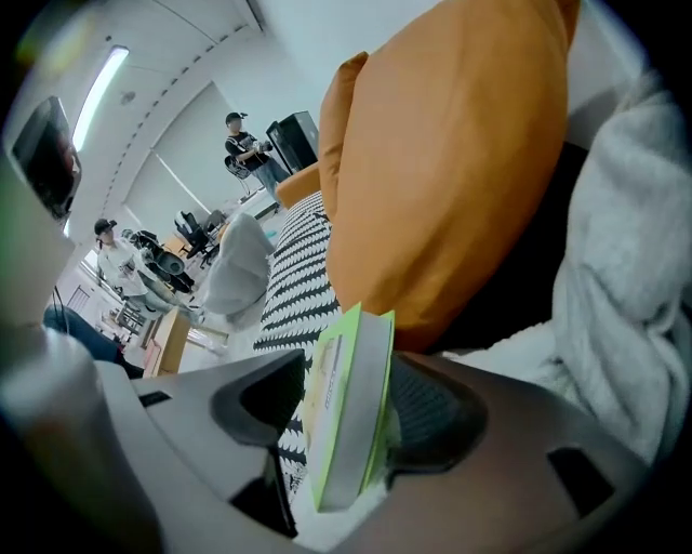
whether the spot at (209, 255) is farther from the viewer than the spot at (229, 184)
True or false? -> true
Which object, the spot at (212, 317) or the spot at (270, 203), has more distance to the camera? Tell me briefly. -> The spot at (270, 203) lies farther out.
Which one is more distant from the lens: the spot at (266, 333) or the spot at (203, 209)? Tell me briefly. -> Farther: the spot at (203, 209)
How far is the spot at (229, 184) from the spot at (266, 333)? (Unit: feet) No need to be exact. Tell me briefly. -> They're about 10 ft apart.
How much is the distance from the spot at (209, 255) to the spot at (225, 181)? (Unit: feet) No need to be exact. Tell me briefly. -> I get 5 ft.
